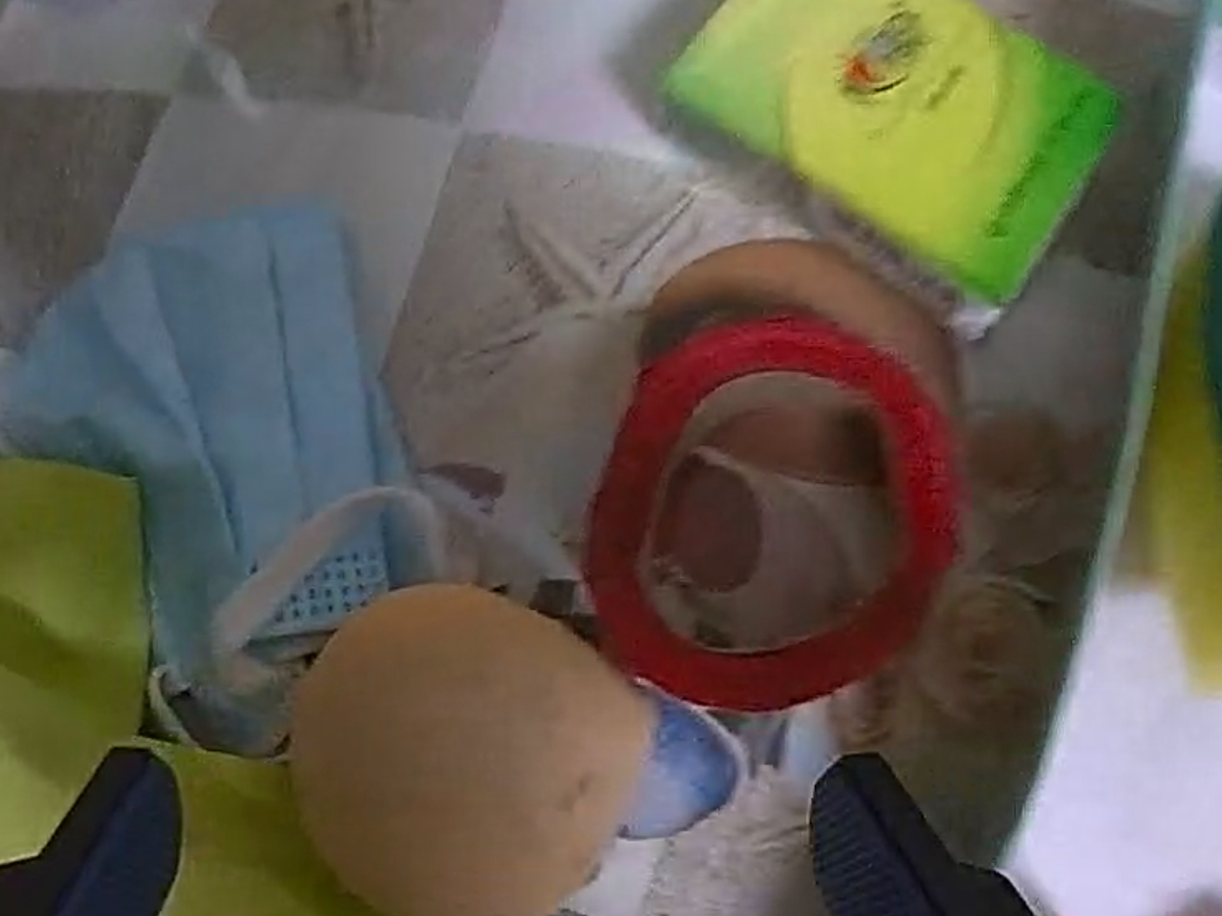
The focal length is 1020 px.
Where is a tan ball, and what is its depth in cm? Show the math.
Location: (458, 753)
Edges: (309, 668), (606, 853)
Size in the image = sqrt((606 - 309)^2 + (853 - 668)^2) = 350 px
Actual size ≈ 4.9 cm
Depth = focal length * actual size / size in the image = 1020 * 4.9 / 350 = 14.3 cm
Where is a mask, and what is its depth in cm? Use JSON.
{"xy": [233, 379], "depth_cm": 15.9}
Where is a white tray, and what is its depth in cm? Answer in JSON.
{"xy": [1156, 245], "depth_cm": 11.9}
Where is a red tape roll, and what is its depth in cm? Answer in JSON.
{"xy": [777, 514], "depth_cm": 15.4}
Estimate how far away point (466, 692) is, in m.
0.137
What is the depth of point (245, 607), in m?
0.144
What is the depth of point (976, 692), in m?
0.141
